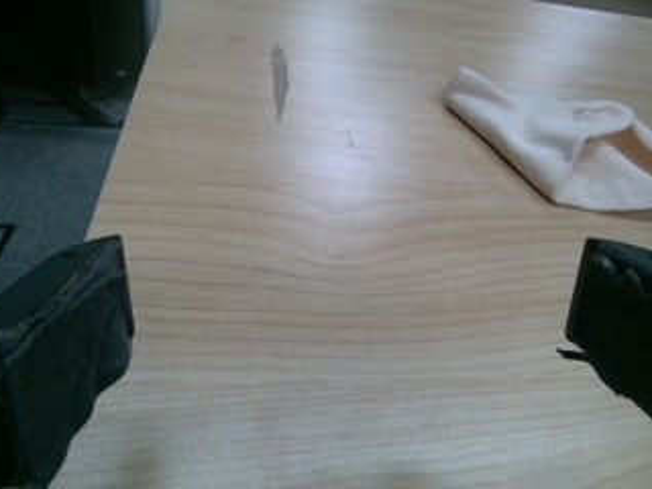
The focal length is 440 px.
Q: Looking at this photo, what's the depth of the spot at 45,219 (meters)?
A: 1.012 m.
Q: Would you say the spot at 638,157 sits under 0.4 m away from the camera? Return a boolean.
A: True
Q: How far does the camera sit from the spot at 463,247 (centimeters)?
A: 18.1 cm.
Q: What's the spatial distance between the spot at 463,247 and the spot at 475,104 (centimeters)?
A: 10.9 cm.
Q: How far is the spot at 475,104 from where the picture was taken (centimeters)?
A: 25.1 cm.
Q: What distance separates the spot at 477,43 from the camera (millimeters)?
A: 350 mm.
